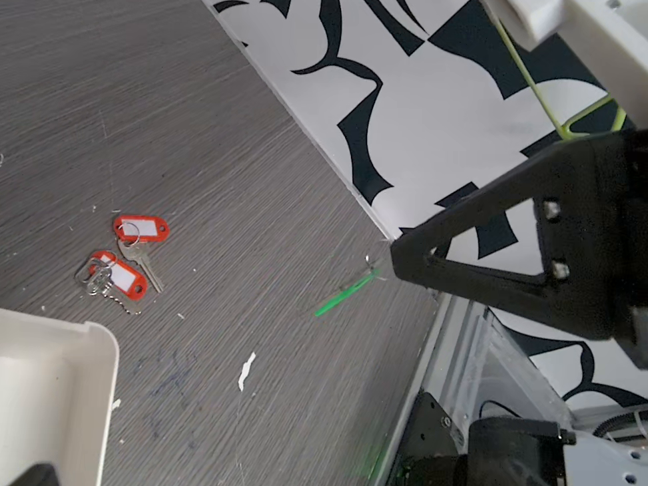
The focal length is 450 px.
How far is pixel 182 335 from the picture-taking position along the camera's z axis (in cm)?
35.4

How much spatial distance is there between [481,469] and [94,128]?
410 millimetres

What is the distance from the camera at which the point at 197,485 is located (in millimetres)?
316

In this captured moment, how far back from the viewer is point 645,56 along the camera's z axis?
15.1cm

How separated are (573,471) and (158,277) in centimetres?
32.9

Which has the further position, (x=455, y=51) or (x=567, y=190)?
(x=455, y=51)

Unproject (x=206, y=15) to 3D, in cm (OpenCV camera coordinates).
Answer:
(-15.1, -27.2, 55.2)

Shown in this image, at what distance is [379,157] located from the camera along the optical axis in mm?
649

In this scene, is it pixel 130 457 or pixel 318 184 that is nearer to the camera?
pixel 130 457

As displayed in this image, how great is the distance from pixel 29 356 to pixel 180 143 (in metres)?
0.273

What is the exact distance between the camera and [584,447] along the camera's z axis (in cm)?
34.0

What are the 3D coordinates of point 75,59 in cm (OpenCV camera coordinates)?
(-23.4, -16.2, 39.1)

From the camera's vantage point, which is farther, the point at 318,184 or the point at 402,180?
the point at 402,180

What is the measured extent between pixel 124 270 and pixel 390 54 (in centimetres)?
41.1

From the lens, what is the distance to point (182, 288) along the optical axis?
1.219 ft

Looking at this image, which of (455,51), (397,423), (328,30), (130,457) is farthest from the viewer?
(328,30)

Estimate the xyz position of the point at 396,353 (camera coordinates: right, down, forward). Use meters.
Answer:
(0.080, 0.119, 0.531)

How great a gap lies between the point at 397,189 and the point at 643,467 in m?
0.410

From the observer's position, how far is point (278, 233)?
1.578 ft

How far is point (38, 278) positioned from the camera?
292 mm

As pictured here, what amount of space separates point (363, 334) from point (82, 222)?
312 millimetres

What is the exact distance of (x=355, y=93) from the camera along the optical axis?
2.013 ft

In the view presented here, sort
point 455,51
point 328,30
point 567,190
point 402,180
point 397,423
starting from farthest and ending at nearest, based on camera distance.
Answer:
1. point 402,180
2. point 328,30
3. point 455,51
4. point 397,423
5. point 567,190
